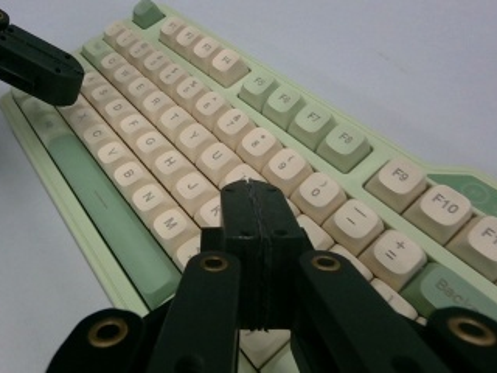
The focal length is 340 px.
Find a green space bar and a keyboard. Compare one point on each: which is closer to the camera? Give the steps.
Green space bar: at (151, 271), depth ≈ 14.0 cm
Keyboard: at (188, 120), depth ≈ 18.2 cm
Comparison: 14.0 < 18.2
Closer to the camera: green space bar
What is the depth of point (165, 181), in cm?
16.5
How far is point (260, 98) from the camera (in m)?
0.178
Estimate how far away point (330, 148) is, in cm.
15.3
